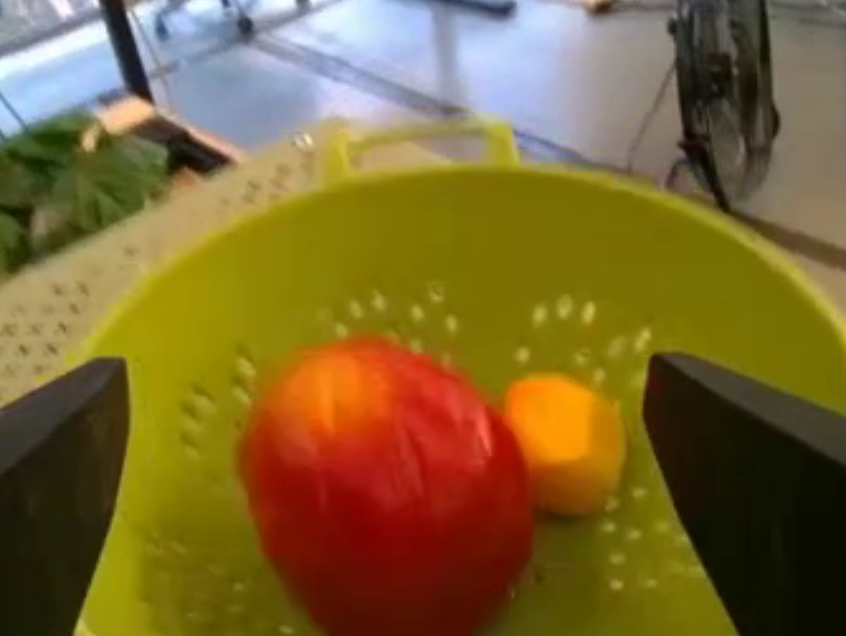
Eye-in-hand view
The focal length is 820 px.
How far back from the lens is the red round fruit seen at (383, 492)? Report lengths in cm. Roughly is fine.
15 centimetres.
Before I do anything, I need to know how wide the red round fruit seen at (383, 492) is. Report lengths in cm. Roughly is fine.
6 centimetres.
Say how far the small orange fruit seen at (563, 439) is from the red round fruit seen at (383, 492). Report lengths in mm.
55 millimetres.
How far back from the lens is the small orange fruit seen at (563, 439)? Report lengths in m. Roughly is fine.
0.18 metres.
